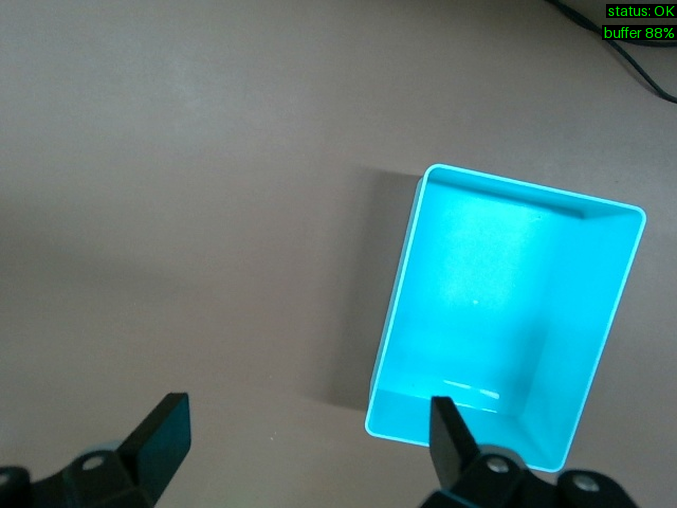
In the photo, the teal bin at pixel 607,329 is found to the right of the gripper.
